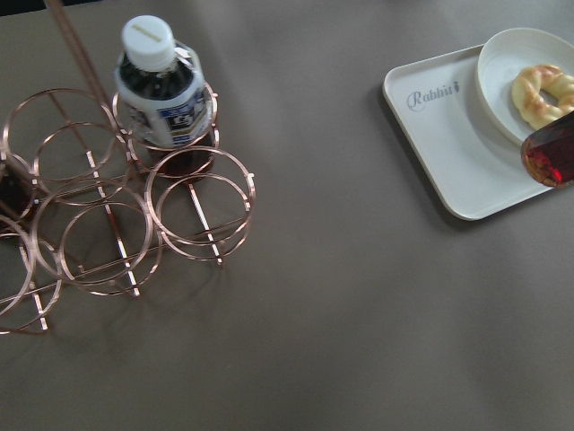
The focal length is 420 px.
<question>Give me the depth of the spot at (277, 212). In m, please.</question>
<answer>0.470 metres</answer>
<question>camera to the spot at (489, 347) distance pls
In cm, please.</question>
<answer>46.0 centimetres</answer>
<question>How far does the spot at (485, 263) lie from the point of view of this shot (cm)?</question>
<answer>49.3 centimetres</answer>
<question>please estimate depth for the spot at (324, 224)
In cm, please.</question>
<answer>47.5 centimetres</answer>
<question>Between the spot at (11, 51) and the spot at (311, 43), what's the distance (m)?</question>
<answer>0.362 metres</answer>
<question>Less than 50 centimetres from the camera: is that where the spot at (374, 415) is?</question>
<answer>yes</answer>
